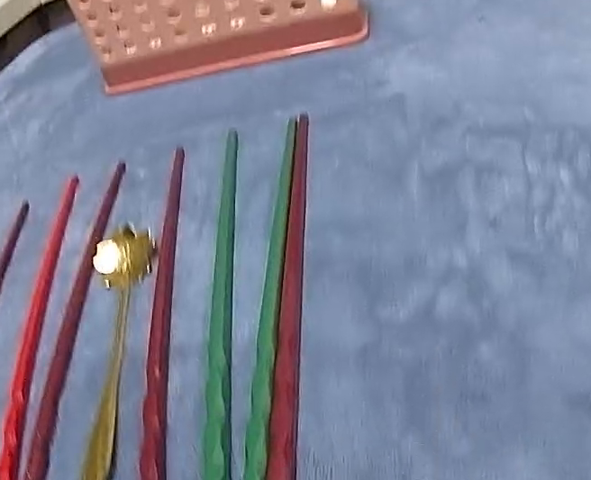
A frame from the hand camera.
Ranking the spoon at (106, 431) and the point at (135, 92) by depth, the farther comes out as the point at (135, 92).
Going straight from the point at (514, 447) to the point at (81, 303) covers 17.6 cm.
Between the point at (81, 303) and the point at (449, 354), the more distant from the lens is the point at (81, 303).
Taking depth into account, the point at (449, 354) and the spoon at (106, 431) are 11.4 cm apart.
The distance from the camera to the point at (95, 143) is 32.7 cm.
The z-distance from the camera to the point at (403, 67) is 30.2 cm.
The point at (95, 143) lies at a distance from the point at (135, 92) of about 6.0 cm.
